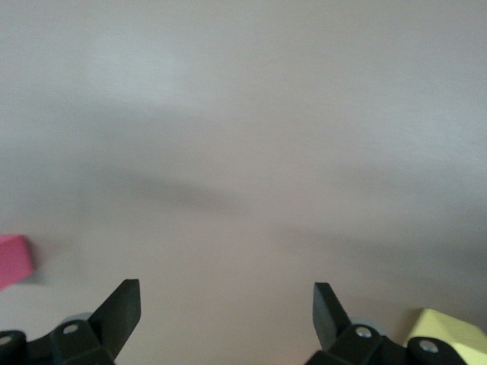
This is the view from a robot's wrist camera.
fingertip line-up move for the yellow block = 25.1 cm to the right; 11.8 cm down
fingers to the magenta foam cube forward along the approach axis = 23.3 cm
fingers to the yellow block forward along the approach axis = 14.9 cm
